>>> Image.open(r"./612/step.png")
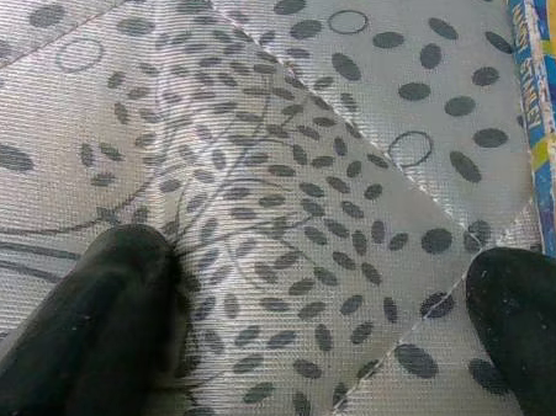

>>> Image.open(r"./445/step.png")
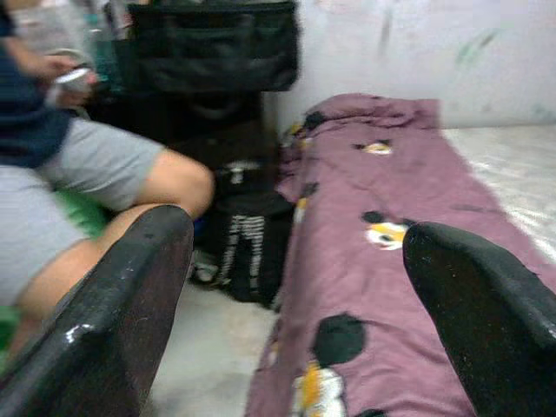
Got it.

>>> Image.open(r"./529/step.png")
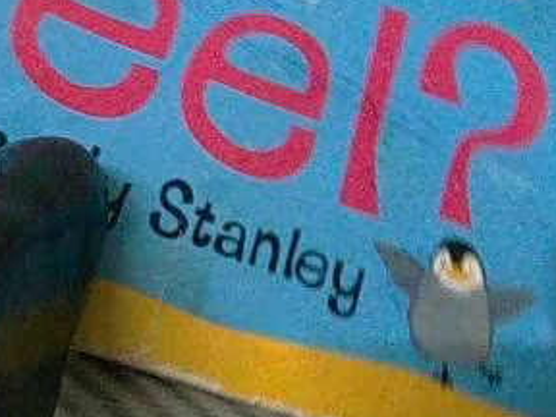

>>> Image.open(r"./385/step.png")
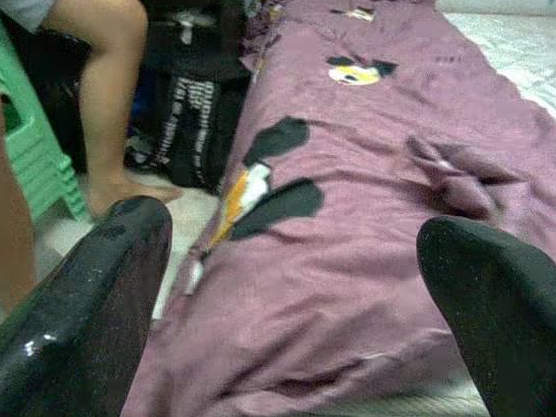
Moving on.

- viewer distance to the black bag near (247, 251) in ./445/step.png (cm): 110.3
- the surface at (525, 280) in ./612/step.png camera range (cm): 8.0
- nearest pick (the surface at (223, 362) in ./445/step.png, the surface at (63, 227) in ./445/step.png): surface at (63, 227) in ./445/step.png
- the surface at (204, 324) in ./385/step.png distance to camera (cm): 28.3
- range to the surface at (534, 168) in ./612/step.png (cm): 10.9
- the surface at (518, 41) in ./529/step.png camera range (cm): 13.4
